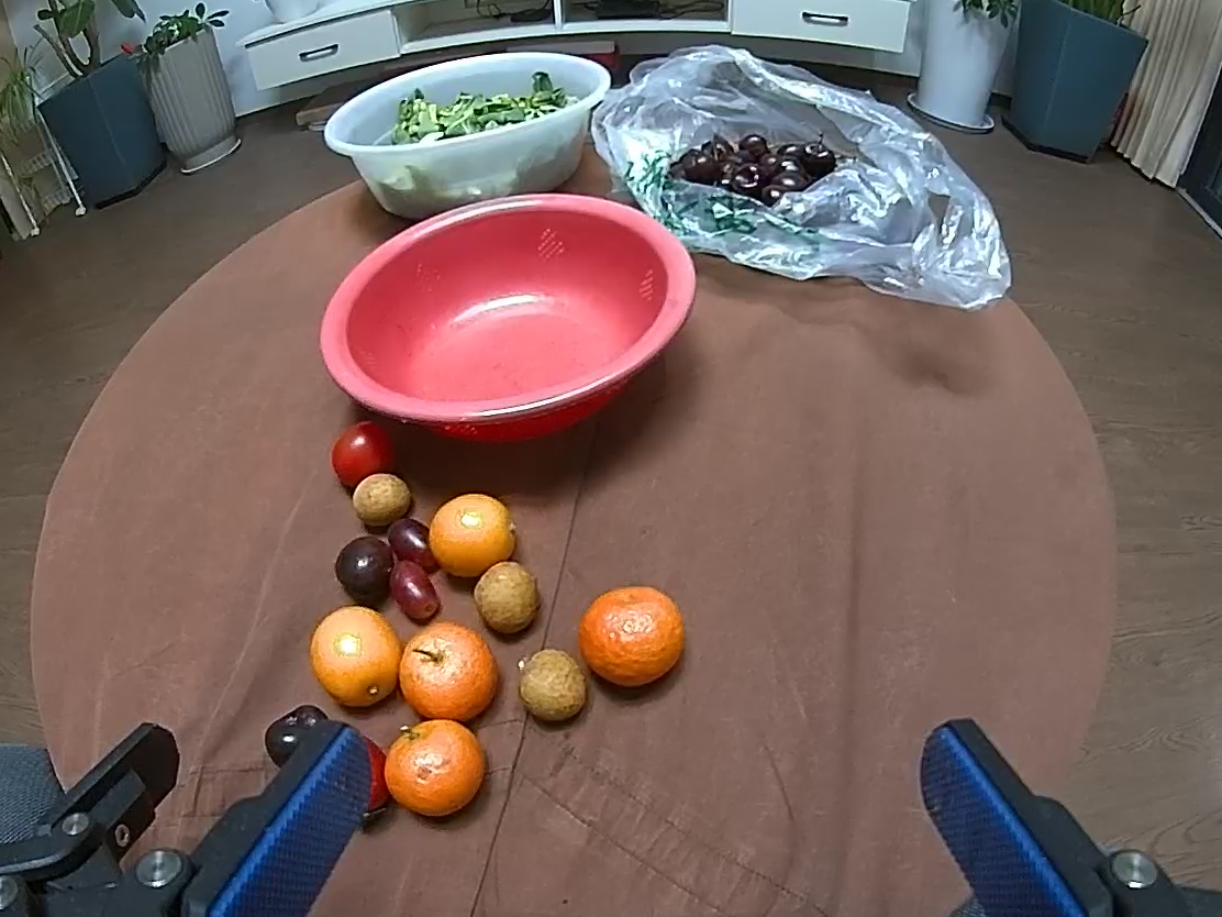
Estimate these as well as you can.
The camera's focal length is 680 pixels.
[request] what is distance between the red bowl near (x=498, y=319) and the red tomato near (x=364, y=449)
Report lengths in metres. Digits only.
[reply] 0.131
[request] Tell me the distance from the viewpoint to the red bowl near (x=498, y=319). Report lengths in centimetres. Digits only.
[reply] 38.6
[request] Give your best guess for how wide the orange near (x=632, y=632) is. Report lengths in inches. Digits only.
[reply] 1.5
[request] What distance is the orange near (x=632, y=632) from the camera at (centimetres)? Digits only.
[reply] 23.8
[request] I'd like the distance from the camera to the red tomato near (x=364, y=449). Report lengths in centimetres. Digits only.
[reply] 30.2
